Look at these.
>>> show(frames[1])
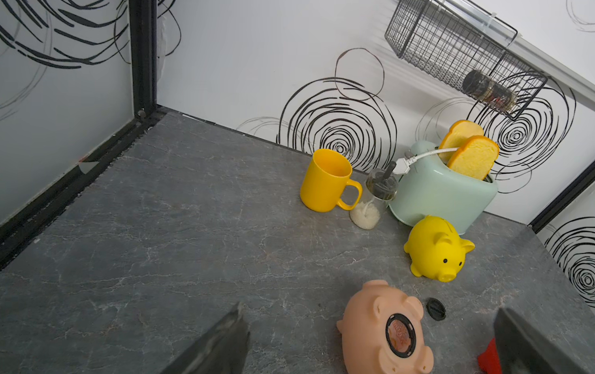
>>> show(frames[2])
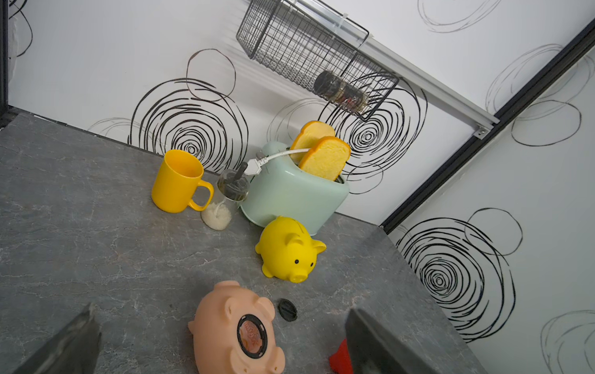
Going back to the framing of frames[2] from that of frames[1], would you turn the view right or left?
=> right
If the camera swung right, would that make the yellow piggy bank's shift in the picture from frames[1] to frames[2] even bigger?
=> yes
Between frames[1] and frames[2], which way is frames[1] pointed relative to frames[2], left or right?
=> left
